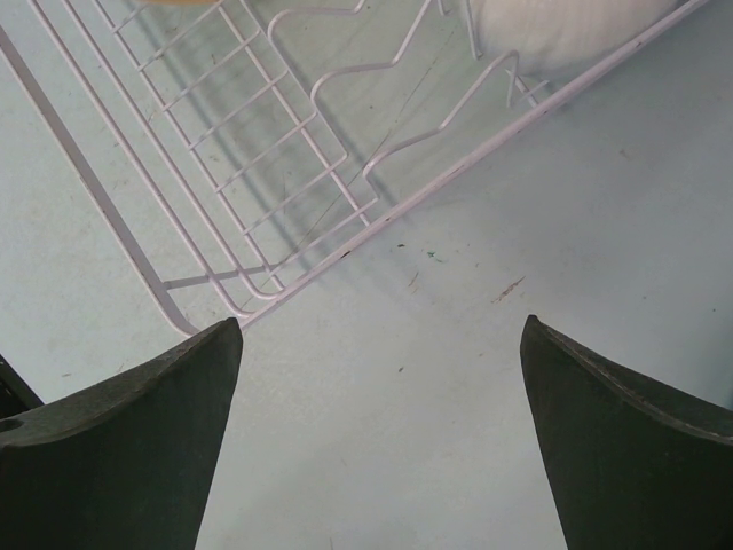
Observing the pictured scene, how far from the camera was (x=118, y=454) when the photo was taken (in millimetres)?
81

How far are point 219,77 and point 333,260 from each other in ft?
0.451

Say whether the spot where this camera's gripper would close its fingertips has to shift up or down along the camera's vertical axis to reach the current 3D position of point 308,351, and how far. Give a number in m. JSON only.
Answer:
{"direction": "down", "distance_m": 0.030}

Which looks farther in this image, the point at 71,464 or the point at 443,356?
the point at 443,356

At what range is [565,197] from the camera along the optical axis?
0.279m

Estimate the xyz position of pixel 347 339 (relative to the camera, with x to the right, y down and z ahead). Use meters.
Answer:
(-0.011, 0.039, 0.300)

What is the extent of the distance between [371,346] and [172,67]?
21.8 centimetres

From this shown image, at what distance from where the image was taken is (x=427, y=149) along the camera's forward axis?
11.48 inches

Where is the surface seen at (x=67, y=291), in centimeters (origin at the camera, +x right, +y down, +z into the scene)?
(-19.7, 1.1, 33.1)

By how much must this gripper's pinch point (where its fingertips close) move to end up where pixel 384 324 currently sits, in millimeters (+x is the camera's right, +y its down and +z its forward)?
(7, 13, 147)

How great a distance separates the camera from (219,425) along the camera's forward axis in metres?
0.130

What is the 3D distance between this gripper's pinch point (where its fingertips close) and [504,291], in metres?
0.156

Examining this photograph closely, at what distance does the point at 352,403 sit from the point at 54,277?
0.705 feet

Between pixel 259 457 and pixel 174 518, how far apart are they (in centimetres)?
21.9

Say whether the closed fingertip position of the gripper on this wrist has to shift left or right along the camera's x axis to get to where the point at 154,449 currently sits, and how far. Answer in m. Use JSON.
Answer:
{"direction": "left", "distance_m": 0.044}

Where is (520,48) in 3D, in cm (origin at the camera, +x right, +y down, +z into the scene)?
(7.3, -10.8, 23.1)

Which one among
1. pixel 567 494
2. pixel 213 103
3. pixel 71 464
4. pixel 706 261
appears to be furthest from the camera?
pixel 213 103

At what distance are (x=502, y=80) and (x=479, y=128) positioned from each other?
0.101ft

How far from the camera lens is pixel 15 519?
0.198ft

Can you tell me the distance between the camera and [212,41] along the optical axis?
0.314m

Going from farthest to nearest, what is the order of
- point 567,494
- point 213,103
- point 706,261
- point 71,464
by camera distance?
point 213,103 > point 706,261 > point 567,494 > point 71,464

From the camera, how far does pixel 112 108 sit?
325mm

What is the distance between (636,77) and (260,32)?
225mm

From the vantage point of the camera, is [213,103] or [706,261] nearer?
[706,261]

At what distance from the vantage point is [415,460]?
0.293m

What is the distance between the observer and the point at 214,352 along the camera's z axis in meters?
0.126

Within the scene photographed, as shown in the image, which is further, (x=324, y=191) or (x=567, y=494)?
(x=324, y=191)
